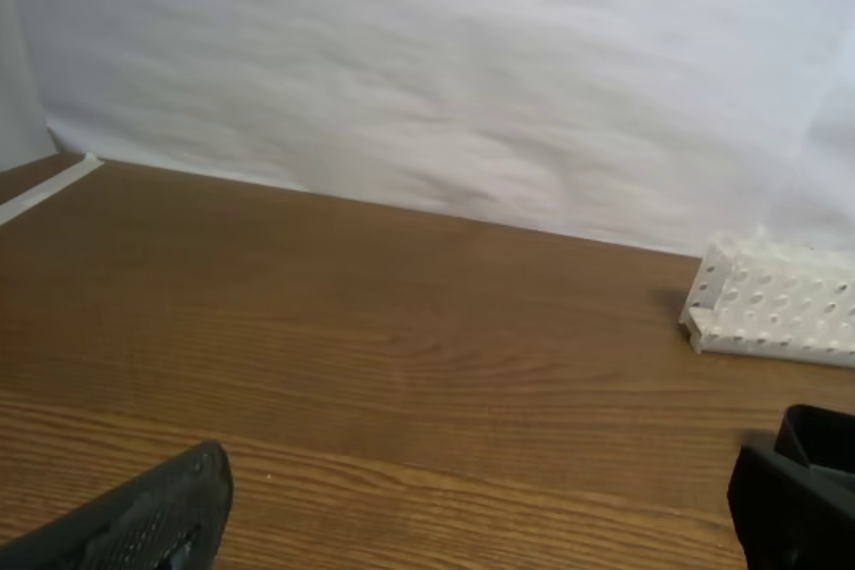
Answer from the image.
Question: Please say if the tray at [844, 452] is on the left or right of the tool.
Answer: Right.

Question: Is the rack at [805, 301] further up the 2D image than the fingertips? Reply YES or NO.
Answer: YES.

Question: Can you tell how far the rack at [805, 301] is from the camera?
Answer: 44.2 centimeters.

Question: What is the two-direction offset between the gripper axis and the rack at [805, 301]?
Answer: 26.3 centimeters to the right, 13.5 centimeters down.

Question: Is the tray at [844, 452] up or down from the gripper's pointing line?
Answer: Down.

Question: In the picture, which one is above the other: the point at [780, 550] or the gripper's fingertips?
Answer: The gripper's fingertips.

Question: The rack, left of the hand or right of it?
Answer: Right.

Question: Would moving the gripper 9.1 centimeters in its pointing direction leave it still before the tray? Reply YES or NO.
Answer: YES.

